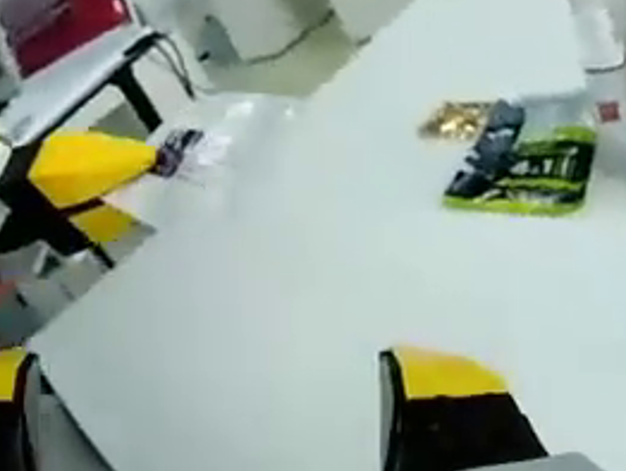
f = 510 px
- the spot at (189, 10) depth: 394.2 cm
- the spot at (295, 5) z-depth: 358.6 cm
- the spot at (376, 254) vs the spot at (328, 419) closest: The spot at (328, 419)
